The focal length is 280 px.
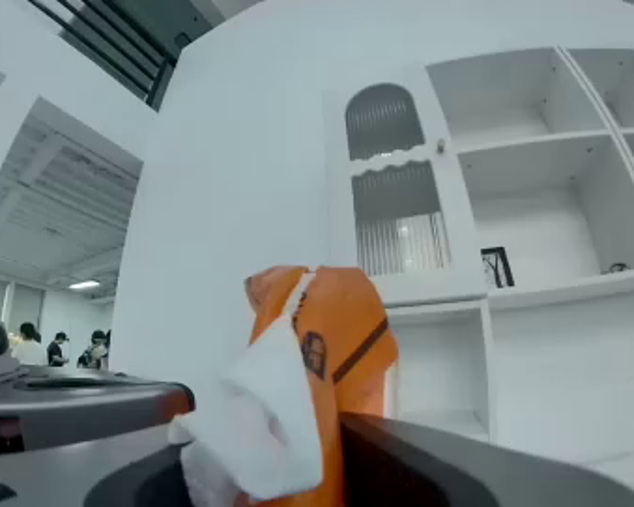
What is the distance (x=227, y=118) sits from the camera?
1.37 metres

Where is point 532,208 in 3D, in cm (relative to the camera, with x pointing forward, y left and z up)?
(69.4, -60.7, 13.1)

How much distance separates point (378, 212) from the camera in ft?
1.96

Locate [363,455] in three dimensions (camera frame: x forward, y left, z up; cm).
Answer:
(7.9, -1.6, -6.5)

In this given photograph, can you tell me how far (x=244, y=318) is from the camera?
0.93 metres

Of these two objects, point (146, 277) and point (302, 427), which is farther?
point (146, 277)

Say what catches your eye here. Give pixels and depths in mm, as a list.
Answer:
- pack (335, 350): 102 mm
- tissue (230, 446): 65 mm

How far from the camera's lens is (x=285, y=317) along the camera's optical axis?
0.319 feet

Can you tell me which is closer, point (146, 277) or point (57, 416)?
point (57, 416)

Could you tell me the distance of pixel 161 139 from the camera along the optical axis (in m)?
1.62

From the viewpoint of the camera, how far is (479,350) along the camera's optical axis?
0.50 m

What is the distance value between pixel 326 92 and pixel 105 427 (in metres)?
0.89

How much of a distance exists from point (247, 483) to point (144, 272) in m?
1.44

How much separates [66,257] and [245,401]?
4.91m

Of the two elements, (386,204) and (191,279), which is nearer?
(386,204)

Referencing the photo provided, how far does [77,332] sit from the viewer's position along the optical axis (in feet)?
14.44

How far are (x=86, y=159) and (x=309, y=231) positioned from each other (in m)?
1.84

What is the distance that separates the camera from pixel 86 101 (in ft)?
4.32
